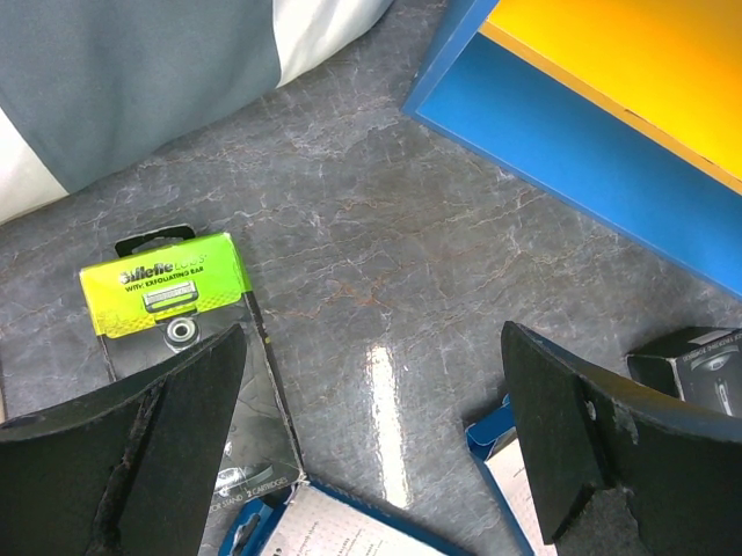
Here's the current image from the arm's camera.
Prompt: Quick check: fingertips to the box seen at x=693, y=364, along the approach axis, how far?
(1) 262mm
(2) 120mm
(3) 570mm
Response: (2) 120mm

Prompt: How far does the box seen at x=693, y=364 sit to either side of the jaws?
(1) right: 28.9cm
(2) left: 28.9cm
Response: (1) right: 28.9cm

